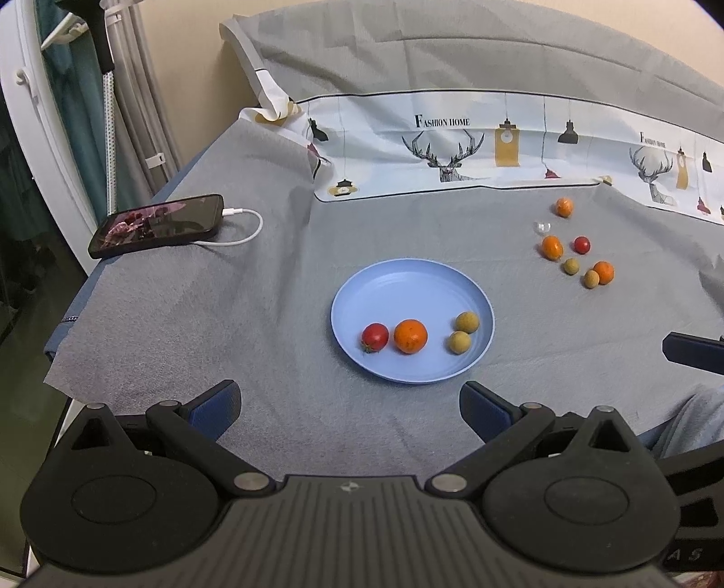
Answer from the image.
Q: I want to know how far the grey-covered counter near (272,308) is from the loose fruits near (582,244). Roughly is fine.
A: 52 cm
Q: I want to know how far the phone near (159,225) is from the red tomato near (374,337). Roughly is fine.
A: 28 cm
Q: I want to know how far the surface at (404,204) is from the blue plate near (398,281). Roughly is fine.
A: 23 cm
Q: I want to know how far the surface at (373,280) is from the surface at (479,508). Roughly is fine.
A: 42 cm
Q: I want to know how far the surface at (252,299) is from the surface at (412,158). Roughly is fine.
A: 54 cm
Q: I want to know how far the surface at (630,289) is from the surface at (207,380). Roughly is fine.
A: 62 cm
Q: Of the two, the phone near (159,225) and the grey-covered counter near (272,308), which one is farther back?
A: the grey-covered counter
